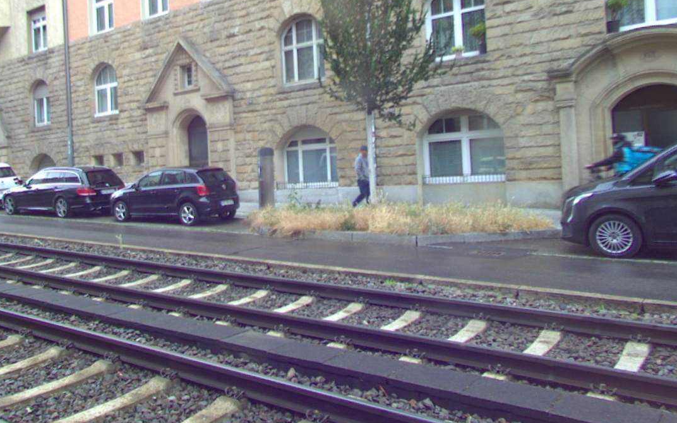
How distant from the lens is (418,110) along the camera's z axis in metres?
16.7

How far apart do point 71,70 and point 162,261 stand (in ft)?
59.0

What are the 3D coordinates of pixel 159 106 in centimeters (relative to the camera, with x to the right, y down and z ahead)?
(-622, -356, 2118)

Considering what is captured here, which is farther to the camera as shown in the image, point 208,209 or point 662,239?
point 208,209

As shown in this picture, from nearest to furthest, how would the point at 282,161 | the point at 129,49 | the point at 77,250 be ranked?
the point at 77,250
the point at 282,161
the point at 129,49

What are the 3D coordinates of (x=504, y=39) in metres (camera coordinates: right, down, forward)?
(3.85, -3.97, 15.57)

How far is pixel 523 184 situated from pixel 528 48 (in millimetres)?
3043

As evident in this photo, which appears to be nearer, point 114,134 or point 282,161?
point 282,161

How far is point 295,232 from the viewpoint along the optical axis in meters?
13.1

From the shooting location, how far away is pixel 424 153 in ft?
56.5

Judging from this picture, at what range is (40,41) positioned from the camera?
25644mm

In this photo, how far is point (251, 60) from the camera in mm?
19380

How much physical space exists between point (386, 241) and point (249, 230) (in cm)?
399

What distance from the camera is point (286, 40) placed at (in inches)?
752

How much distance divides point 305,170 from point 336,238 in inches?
282

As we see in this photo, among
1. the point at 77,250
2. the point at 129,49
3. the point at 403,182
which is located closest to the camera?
the point at 77,250

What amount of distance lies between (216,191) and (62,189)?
18.2 ft

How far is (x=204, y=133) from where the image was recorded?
21.5m

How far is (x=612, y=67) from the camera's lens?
14.5 metres

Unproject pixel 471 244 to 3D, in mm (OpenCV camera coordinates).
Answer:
(2281, 548, 11778)

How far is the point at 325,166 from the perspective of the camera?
19.0 meters

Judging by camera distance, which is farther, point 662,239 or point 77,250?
point 77,250

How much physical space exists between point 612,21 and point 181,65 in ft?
42.1
